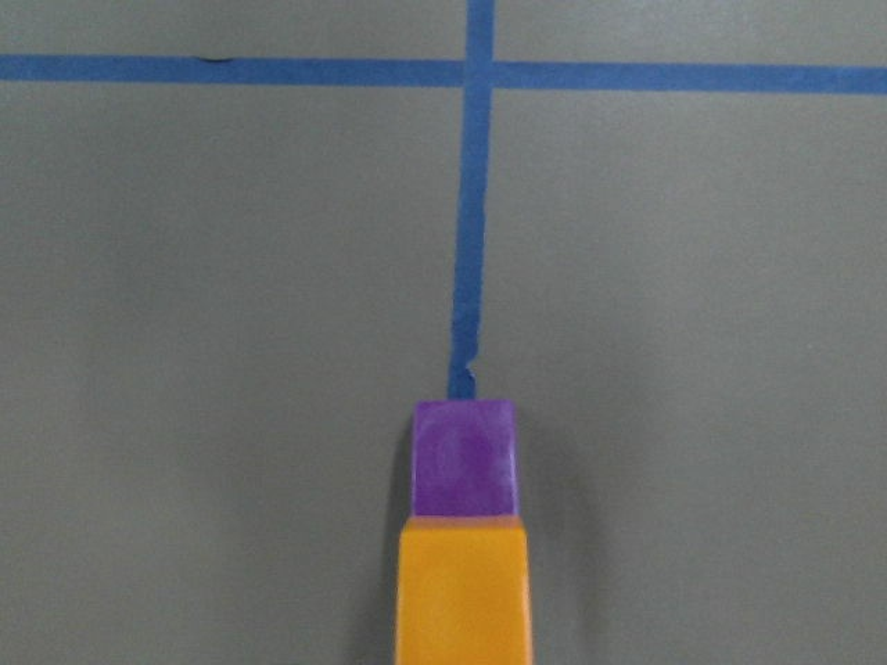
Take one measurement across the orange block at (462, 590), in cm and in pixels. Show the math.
Actual size ≈ 3.1 cm
Endpoints: (398, 590), (528, 590)
Apparent size = 528 - 398 = 130 px
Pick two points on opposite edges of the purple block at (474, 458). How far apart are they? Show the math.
Actual size ≈ 2.9 cm
Endpoints: (413, 458), (514, 458)
Apparent size = 514 - 413 = 101 px
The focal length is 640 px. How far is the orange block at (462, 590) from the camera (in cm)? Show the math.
Depth = focal length · actual size / apparent size = 640 · 3.1 / 130 = 15.3 cm
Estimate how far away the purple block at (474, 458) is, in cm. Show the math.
Depth = focal length · actual size / apparent size = 640 · 2.9 / 101 = 18.4 cm
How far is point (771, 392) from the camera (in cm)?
21.5
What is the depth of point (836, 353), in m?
0.215
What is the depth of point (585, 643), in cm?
21.0
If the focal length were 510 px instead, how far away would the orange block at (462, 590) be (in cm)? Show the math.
Depth = focal length · actual size / apparent size = 510 · 3.1 / 130 = 12.2 cm
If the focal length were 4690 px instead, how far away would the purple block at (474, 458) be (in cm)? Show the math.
Depth = focal length · actual size / apparent size = 4690 · 2.9 / 101 = 134.7 cm
